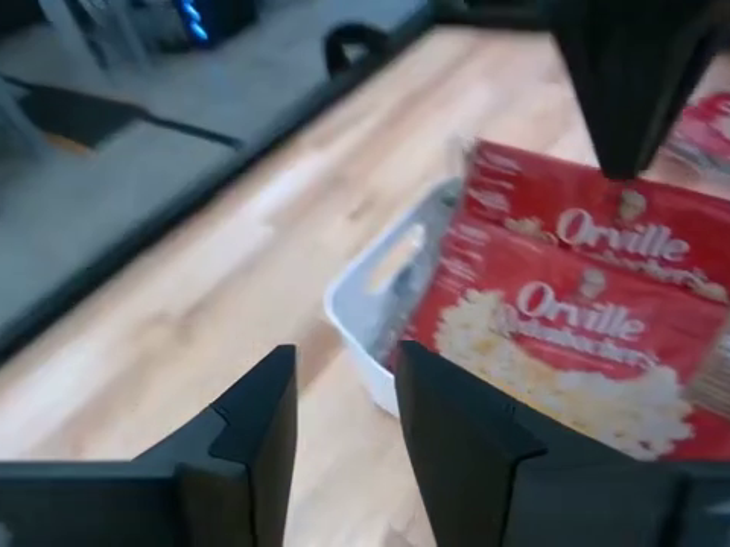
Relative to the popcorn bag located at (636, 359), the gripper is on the left.
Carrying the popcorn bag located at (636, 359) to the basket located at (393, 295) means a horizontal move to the left in the frame.
